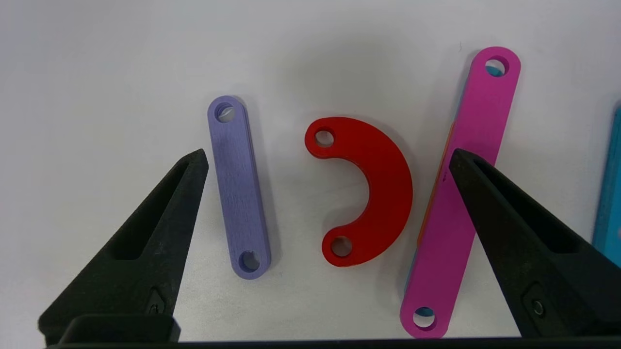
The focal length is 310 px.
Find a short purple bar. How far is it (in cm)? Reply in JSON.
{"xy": [238, 187], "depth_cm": 14.9}
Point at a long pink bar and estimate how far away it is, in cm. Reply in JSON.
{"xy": [446, 223], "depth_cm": 13.6}
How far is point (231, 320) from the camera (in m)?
0.15
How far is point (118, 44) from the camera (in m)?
0.17
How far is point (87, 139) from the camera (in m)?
0.17
